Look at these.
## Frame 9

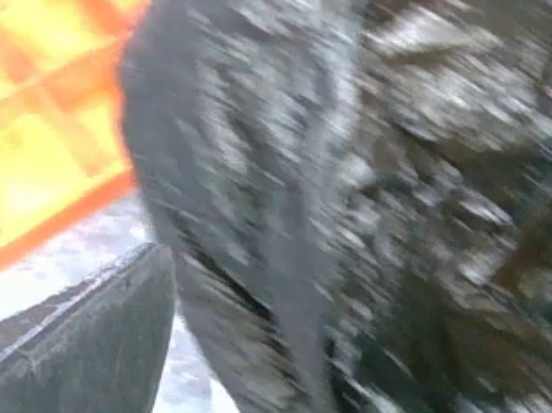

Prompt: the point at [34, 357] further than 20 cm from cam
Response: no

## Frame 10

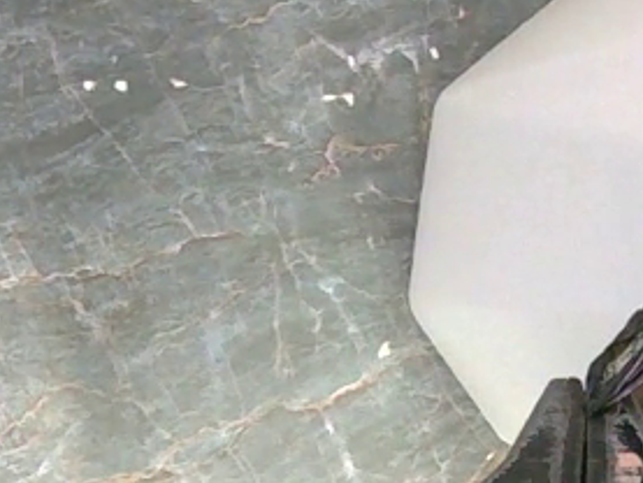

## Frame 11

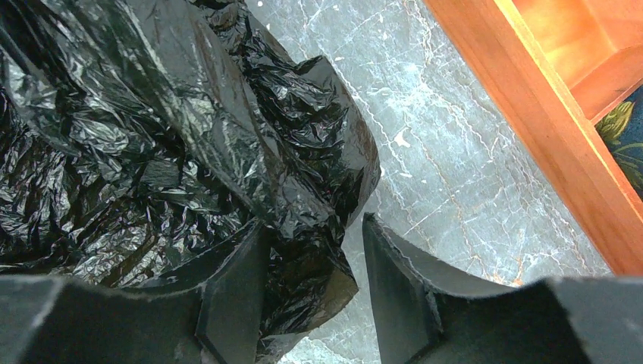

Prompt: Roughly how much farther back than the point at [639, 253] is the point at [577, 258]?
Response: 3.1 cm

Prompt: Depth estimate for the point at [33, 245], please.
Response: 16.4 cm

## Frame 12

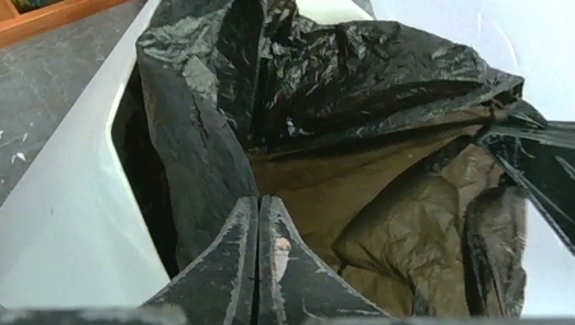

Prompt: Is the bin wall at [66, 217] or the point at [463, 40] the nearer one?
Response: the bin wall at [66, 217]

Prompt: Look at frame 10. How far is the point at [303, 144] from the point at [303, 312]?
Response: 4.6 cm

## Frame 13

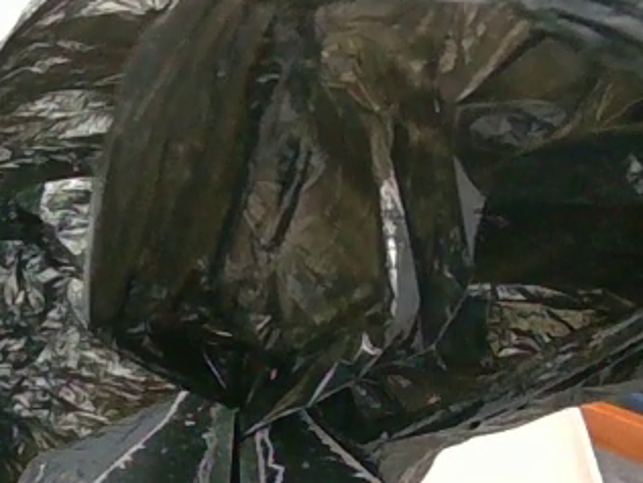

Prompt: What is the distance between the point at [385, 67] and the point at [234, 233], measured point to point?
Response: 2.7 cm

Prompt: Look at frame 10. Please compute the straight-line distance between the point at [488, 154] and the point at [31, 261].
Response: 11.3 cm

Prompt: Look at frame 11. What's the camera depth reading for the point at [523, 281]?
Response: 22.9 cm

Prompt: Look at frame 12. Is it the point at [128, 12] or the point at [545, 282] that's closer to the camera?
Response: the point at [128, 12]

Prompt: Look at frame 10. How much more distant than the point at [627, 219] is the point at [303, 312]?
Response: 7.9 cm

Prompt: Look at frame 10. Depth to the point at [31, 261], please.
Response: 26.0 cm

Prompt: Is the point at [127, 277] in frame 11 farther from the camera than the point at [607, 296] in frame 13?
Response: yes

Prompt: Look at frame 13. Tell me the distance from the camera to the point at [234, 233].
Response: 10.7 cm

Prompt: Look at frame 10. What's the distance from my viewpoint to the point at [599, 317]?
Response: 22.2 cm

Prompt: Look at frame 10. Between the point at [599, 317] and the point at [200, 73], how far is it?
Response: 12.0 cm

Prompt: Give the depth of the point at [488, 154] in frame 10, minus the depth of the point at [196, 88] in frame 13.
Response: 16.6 cm

